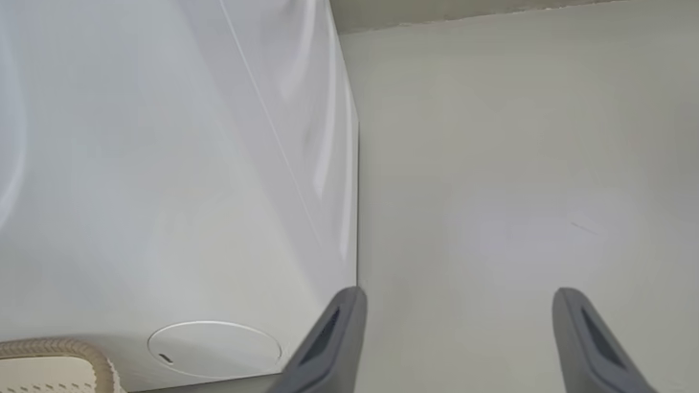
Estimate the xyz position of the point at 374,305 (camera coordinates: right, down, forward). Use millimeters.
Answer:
(28, 116, 495)

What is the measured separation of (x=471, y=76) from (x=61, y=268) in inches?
24.28

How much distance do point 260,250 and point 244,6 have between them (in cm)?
14.8

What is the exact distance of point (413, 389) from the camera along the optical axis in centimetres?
42.5

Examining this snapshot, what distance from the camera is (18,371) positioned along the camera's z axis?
16.27 inches

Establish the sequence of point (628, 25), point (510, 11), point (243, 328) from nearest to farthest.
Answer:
1. point (243, 328)
2. point (628, 25)
3. point (510, 11)

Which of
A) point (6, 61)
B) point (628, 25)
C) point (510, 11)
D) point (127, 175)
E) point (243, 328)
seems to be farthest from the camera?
point (510, 11)

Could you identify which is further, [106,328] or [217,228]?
[106,328]

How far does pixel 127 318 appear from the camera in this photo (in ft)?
1.241

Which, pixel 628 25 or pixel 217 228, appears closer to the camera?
pixel 217 228

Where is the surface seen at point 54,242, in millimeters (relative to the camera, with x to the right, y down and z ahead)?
(-177, 29, 319)

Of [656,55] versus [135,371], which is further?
[656,55]

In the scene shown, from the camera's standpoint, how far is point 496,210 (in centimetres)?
54.5

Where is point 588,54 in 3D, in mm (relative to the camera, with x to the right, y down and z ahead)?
(397, -240, 729)

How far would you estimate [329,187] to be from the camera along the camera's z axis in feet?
1.500

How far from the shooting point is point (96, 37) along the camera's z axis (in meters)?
0.224

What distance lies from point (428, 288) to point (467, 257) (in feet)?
0.191

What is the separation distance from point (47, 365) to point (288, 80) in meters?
0.295

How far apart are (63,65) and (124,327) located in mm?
226

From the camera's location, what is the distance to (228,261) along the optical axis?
32.9 centimetres

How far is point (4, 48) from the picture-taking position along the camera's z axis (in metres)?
0.230

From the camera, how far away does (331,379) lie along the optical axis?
75 mm

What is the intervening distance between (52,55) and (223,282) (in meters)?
0.172
